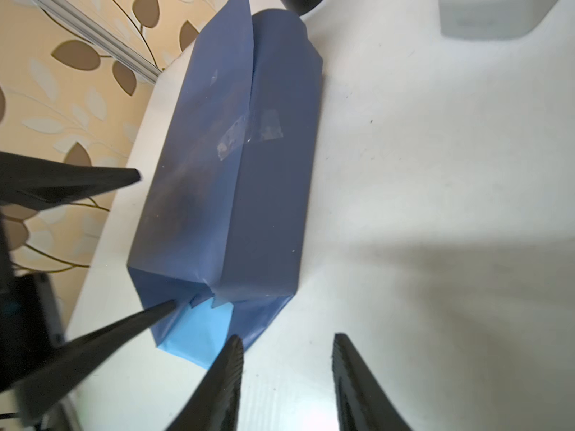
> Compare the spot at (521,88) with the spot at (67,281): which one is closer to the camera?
Of the spot at (521,88) and the spot at (67,281), nearest the camera position is the spot at (521,88).
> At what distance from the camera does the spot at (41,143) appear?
The estimated depth of the spot at (41,143) from the camera is 55.9 cm.
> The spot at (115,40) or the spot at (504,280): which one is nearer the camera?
Of the spot at (115,40) and the spot at (504,280), nearest the camera position is the spot at (504,280).
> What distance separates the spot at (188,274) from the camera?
Looking through the camera, the spot at (188,274) is about 15.1 cm away.
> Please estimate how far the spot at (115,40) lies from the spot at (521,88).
The segment joining the spot at (115,40) and the spot at (521,88) has a length of 87.6 cm.
